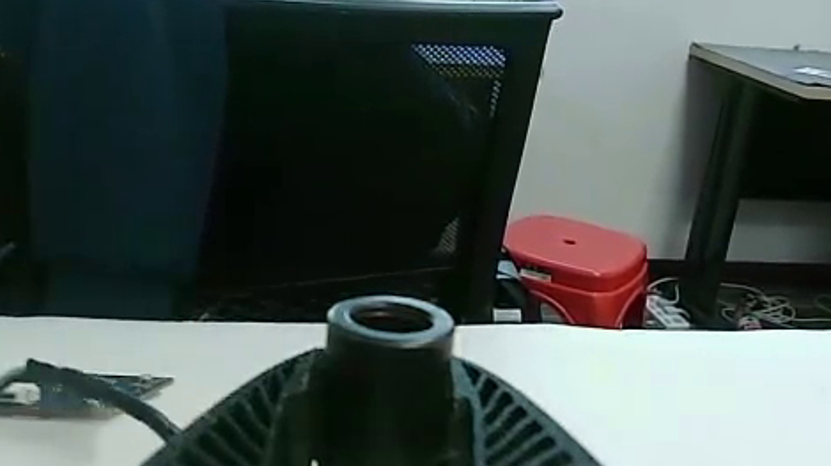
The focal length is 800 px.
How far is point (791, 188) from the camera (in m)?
2.43
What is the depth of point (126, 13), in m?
0.59
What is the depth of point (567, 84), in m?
2.54
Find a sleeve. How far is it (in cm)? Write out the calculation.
Position in the image: (383, 431)
Endpoints: (317, 426), (448, 434)
Size in the image = sqrt((448 - 317)^2 + (434 - 426)^2) = 131 px
True size ≈ 2.1 cm
Depth = focal length * true size / size in the image = 800 * 2.1 / 131 = 12.8 cm
